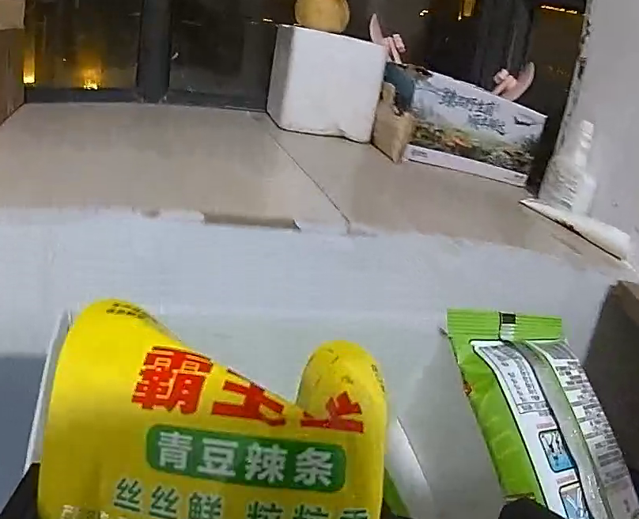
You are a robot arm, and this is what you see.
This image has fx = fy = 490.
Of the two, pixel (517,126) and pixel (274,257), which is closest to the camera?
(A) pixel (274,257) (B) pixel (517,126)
(A) pixel (274,257)
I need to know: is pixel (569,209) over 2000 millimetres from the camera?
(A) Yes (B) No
(B) No
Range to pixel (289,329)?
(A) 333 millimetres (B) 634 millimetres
(A) 333 millimetres
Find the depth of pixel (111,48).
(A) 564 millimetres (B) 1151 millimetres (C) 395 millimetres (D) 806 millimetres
(D) 806 millimetres
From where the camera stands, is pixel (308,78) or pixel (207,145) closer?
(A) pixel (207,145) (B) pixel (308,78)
(A) pixel (207,145)
